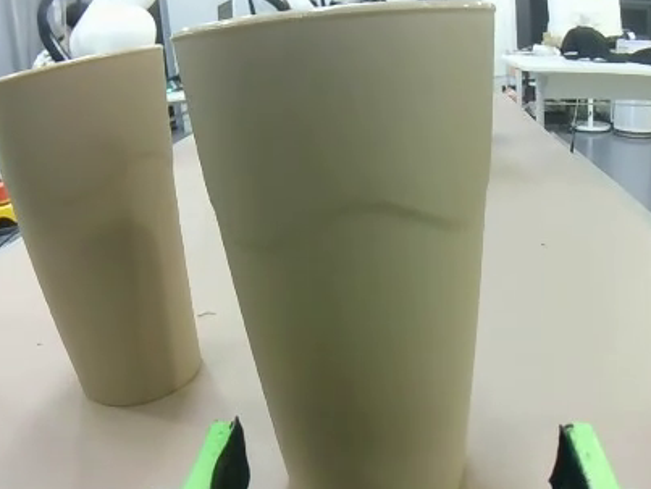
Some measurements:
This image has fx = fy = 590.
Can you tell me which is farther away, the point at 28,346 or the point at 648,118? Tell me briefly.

The point at 648,118 is more distant.

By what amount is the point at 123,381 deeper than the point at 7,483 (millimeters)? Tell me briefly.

44 millimeters, approximately.

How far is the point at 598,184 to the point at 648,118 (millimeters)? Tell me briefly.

They're about 4977 millimeters apart.

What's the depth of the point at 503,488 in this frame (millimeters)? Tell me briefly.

I'd estimate 197 millimeters.

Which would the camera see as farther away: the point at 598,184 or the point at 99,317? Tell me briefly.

Probably the point at 598,184.

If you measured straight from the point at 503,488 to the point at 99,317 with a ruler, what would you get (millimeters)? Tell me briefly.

About 187 millimeters, straight-line.

